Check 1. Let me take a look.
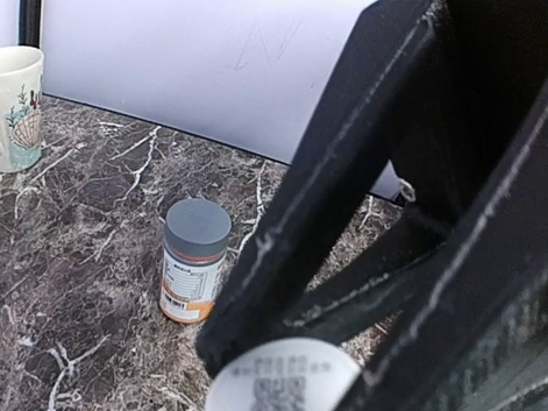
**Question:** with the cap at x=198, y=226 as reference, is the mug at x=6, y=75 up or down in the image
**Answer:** Up.

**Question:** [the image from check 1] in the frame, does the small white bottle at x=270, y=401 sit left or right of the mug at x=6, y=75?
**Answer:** Right.

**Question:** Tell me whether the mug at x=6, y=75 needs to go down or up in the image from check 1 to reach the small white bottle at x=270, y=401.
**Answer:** Down.

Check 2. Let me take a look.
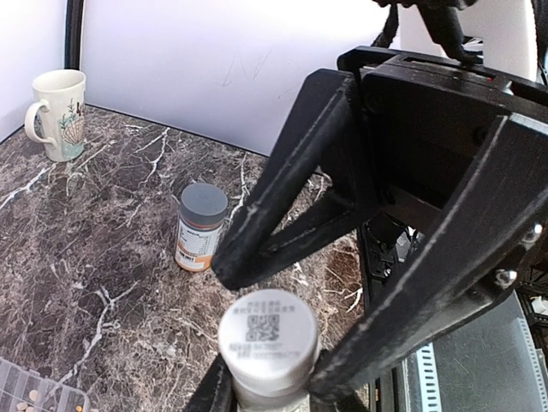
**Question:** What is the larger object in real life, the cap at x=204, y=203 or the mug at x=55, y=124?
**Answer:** The mug.

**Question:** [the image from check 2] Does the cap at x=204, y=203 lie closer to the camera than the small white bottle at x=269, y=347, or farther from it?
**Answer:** Farther.

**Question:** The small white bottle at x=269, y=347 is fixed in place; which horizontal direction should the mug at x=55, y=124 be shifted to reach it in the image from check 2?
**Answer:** Right.

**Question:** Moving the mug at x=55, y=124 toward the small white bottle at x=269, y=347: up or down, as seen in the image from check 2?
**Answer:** Down.

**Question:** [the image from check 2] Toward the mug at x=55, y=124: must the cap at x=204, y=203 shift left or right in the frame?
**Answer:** Left.

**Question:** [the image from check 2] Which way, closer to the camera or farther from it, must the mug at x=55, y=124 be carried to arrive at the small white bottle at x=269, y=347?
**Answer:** Closer.

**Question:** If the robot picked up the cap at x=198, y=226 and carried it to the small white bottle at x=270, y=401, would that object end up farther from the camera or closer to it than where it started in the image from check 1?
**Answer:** Closer.

